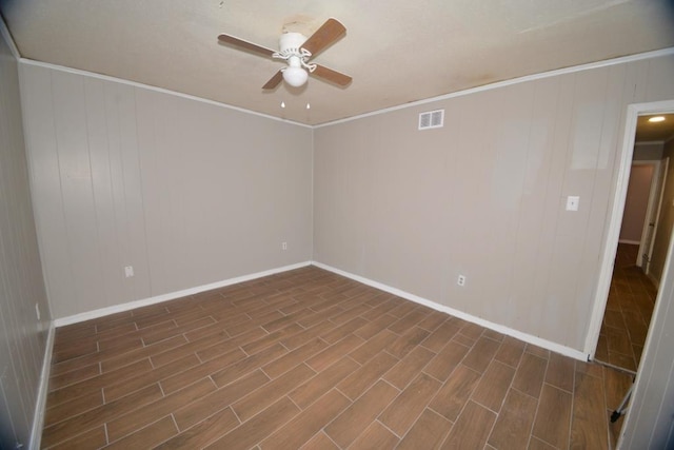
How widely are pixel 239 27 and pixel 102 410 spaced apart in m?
2.67

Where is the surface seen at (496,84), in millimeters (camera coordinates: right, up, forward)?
(1569, 1377, 2410)

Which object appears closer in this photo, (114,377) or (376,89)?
(114,377)

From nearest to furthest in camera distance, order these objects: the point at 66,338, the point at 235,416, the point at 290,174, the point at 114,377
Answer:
the point at 235,416 → the point at 114,377 → the point at 66,338 → the point at 290,174

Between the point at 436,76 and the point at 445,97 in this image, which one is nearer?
the point at 436,76

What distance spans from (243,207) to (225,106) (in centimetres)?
137

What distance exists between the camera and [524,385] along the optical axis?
1.85 metres

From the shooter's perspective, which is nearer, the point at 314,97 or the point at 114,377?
the point at 114,377

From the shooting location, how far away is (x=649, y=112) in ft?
5.92

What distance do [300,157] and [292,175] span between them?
1.20 ft

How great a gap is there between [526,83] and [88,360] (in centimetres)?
447

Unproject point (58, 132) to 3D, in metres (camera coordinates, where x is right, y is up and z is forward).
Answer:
(-2.62, 0.87, 2.30)

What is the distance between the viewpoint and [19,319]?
54.9 inches

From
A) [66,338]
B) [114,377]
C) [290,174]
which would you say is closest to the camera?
[114,377]

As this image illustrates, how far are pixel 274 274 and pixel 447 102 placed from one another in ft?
11.3

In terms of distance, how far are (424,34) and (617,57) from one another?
155 centimetres

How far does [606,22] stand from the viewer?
4.98 ft

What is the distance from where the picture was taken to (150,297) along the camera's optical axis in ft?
9.66

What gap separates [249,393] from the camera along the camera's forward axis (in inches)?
67.9

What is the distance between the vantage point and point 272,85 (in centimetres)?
205

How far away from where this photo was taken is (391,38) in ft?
5.76

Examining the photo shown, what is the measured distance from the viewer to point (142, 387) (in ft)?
5.75

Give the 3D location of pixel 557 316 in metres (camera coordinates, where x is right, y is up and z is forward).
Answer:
(2.01, -0.83, 2.23)
